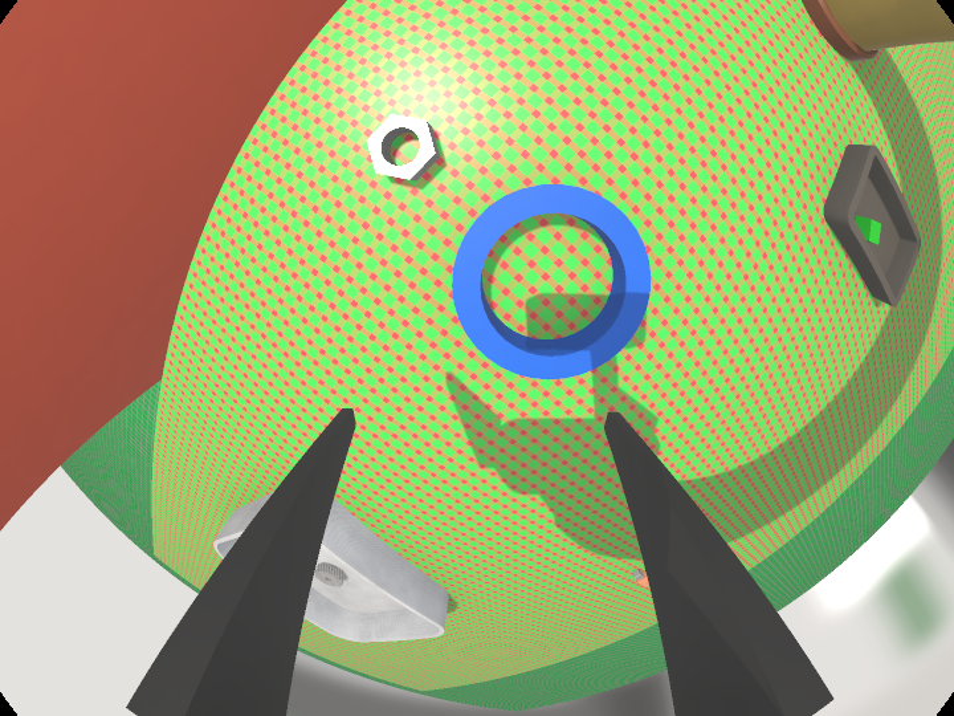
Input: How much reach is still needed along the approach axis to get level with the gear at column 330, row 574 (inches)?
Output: 3.3 in.
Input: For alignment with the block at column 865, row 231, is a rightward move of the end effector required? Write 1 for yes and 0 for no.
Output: 1
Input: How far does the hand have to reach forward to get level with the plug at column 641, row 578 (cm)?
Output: 7.2 cm.
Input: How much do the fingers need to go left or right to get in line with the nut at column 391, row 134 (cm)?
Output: Left: 4.5 cm.
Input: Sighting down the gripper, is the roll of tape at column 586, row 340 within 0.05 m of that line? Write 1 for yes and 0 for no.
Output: 0
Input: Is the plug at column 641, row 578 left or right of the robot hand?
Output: Right.
